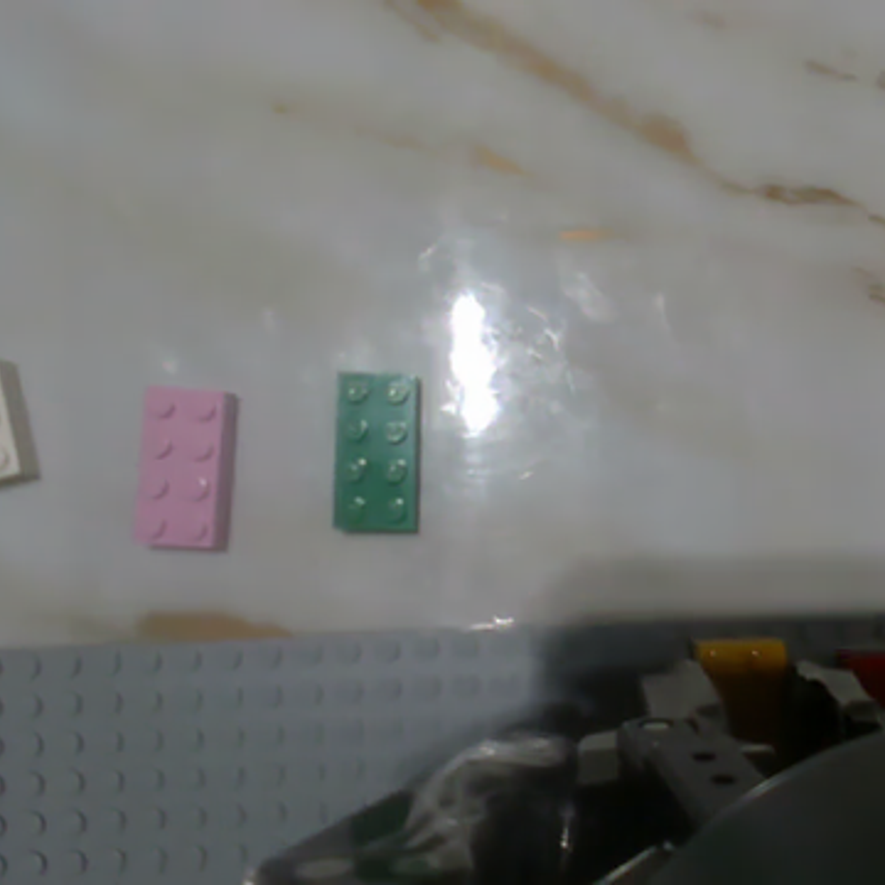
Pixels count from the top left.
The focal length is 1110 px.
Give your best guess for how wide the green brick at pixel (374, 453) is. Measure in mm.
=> Something like 17 mm.
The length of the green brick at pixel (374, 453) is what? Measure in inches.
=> About 1.3 in, I think.
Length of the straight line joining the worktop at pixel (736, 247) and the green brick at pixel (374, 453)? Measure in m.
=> It's about 0.088 m.
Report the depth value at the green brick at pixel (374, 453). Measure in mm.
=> The green brick at pixel (374, 453) sits about 225 mm away.
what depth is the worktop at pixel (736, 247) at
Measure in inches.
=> About 9.3 in from the camera.
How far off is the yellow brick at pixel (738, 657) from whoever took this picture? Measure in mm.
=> About 200 mm from the camera.
